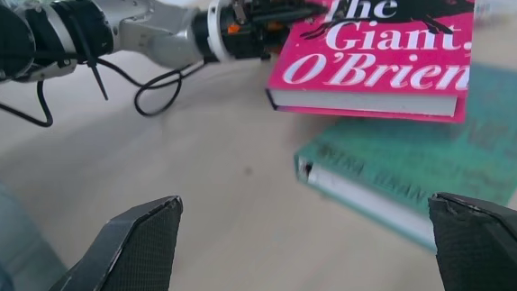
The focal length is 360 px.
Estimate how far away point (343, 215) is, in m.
0.30
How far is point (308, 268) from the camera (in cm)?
26.4
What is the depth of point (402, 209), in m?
0.26
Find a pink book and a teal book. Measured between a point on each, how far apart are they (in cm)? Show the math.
Pink book: pixel (386, 56), depth ≈ 28.8 cm
Teal book: pixel (382, 167), depth ≈ 28.5 cm
Gap in the image plane ≈ 9.1 cm
Depth gap = 28.8 - 28.5 = 0.3 cm
Distance = √(gap in the image plane² + depth gap²) = √(9.1² + 0.3²) = 9.1 cm
